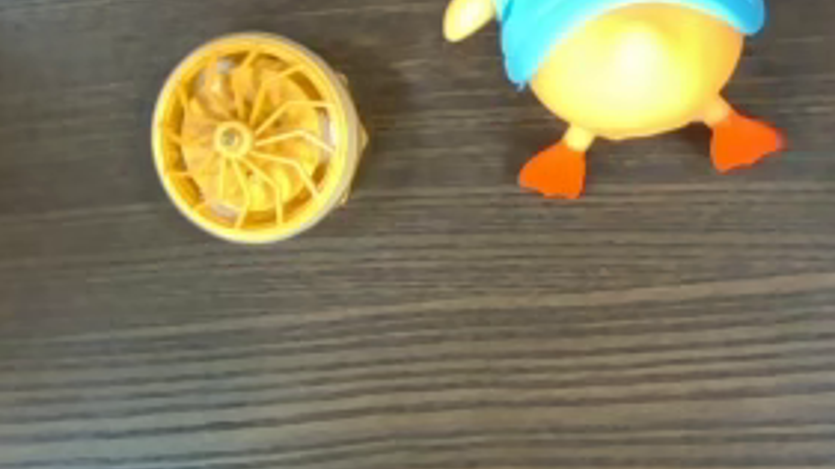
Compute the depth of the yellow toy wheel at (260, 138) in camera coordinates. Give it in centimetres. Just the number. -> 23.6
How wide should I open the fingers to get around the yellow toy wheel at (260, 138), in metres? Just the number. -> 0.051
